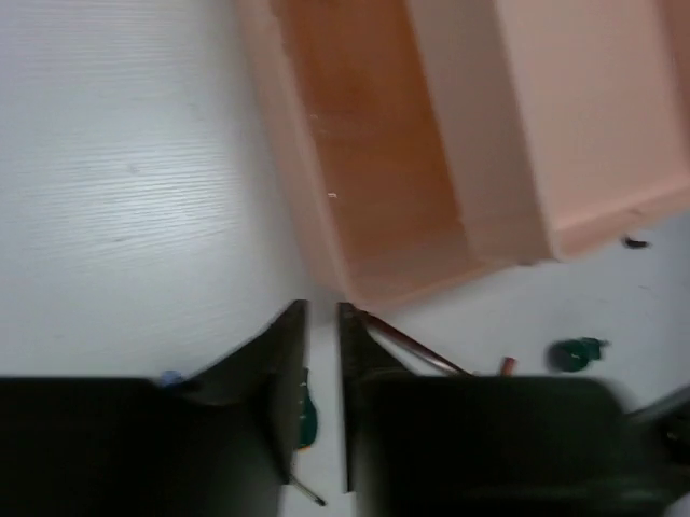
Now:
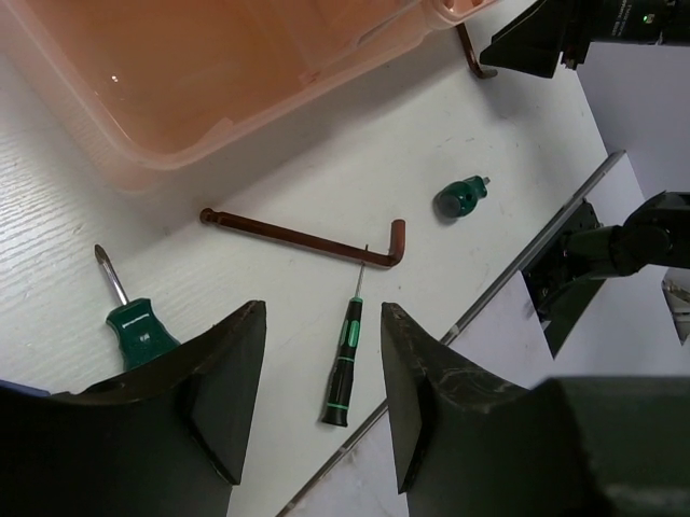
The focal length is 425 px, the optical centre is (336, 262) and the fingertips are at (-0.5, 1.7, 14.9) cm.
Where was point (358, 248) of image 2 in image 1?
[466, 371]
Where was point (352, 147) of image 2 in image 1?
[489, 286]
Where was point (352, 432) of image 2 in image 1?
out of view
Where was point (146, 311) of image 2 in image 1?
[304, 381]
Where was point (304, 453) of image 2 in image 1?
out of view
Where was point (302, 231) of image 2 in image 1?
[428, 346]
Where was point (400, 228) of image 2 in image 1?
[508, 365]
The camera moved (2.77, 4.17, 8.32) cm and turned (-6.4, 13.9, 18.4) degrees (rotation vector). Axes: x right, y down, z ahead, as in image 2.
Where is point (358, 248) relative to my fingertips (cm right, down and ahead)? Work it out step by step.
In image 1: (466, 371)
Lens distortion: small
Without the rotation = (466, 371) rotated by (6.4, -13.9, -18.4) degrees = (378, 291)
Disparity in y = 291 - 248 = 43 px
Pixels from centre = 291 - 262 = 29 px
Depth = (focal length * move down - pixels from centre * move ahead) / disparity = (425 * 4.17 - 29 * 8.32) / 43 = (1772.25 - 241.28) / 43 = 1530.97 / 43 = 35.6 cm
Right of the camera = (x - centre x) * depth / focal length = (358 - 336) * 35.6 / 425 = 1.8 cm
Down from the camera = (y - centre y) * depth / focal length = (248 - 262) * 35.6 / 425 = -1.2 cm
Offset = (right, down, depth) - fingertips = (1.8, -1.2, 35.6) - (-0.5, 1.7, 14.9) = (2.3, -2.9, 20.7) cm
Between the fingers? no
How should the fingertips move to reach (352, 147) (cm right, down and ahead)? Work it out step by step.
In image 1: (489, 286)
Lens distortion: small
Without the rotation = (489, 286) rotated by (6.4, -13.9, -18.4) degrees = (374, 208)
Disparity in y = 208 - 147 = 61 px
Pixels from centre = 208 - 262 = -54 px
Depth = (focal length * move down - pixels from centre * move ahead) / disparity = (425 * 4.17 - (-54) * 8.32) / 61 = (1772.25 - (-449.28)) / 61 = 2221.53 / 61 = 36.4 cm
Right of the camera ≈ 1.3 cm
Down from the camera ≈ -10.0 cm
Offset = (right, down, depth) - fingertips = (1.3, -10.0, 36.4) - (-0.5, 1.7, 14.9) = (1.8, -11.7, 21.5) cm
Between the fingers? no
